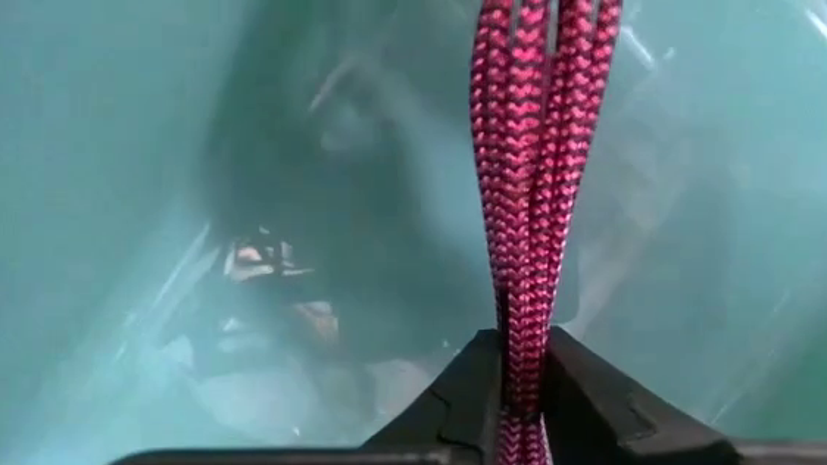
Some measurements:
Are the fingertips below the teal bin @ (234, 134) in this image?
Yes.
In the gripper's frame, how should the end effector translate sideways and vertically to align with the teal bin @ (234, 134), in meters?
0.063m left, 0.046m up.
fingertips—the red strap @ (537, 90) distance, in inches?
2.2in.
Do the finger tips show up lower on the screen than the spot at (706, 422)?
No.
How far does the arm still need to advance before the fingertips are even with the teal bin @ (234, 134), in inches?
0.4in.
